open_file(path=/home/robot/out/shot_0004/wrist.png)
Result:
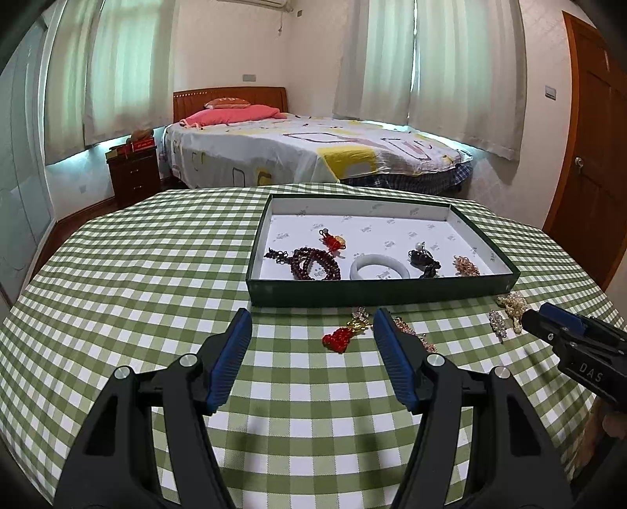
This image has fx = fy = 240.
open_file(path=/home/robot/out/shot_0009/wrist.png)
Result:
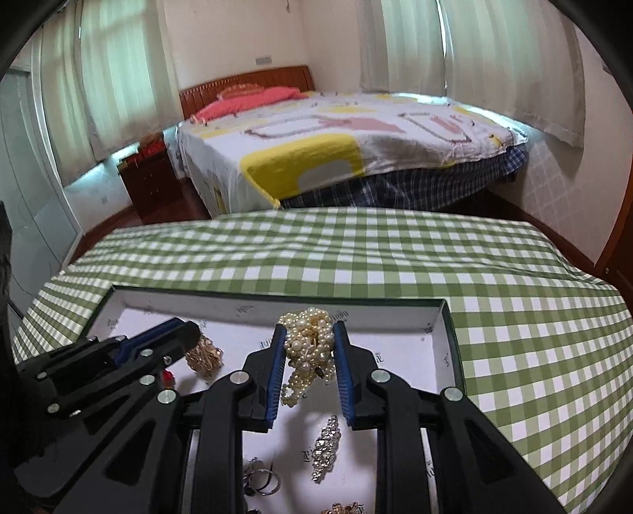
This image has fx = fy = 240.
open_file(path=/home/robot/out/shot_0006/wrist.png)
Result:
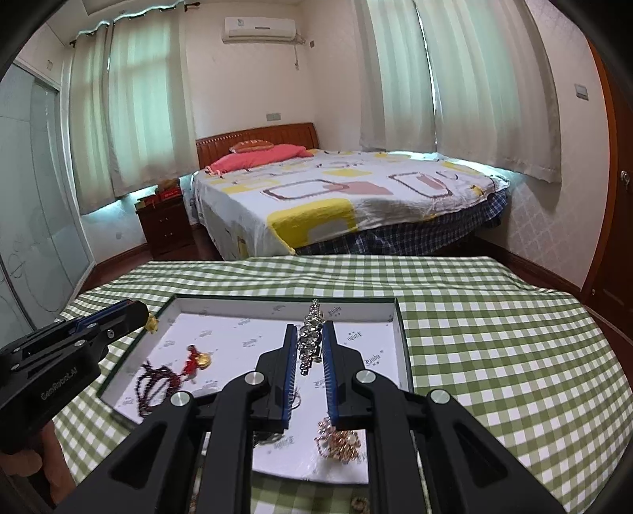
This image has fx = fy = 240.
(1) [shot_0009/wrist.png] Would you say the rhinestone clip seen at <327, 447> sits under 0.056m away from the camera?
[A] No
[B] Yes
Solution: [A]
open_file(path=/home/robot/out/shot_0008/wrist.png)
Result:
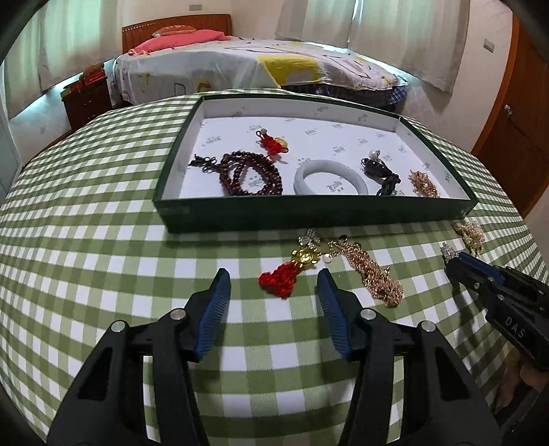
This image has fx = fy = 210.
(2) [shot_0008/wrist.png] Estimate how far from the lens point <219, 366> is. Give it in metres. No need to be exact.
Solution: 0.1m.
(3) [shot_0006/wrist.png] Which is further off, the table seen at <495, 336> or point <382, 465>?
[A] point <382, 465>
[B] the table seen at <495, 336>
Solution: [B]
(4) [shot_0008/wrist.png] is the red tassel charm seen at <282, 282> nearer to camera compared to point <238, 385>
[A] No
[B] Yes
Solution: [A]
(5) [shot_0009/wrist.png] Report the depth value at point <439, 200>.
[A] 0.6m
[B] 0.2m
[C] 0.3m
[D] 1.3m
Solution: [A]
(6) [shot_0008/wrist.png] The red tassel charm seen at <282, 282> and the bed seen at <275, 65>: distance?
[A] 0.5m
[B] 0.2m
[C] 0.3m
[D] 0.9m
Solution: [A]
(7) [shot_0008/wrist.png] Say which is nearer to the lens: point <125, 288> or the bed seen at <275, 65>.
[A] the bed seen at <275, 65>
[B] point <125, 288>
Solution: [B]
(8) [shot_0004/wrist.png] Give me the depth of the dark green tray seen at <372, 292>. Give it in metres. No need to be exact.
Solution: 0.2m.
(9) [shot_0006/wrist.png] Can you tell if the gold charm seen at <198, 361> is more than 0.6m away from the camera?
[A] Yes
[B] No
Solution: [B]
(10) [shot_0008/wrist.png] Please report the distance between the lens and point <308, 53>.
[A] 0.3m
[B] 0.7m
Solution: [B]
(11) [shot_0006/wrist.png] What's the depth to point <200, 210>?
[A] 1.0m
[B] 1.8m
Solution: [B]
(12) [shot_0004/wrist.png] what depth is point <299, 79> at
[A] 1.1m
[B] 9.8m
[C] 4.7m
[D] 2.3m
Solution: [D]
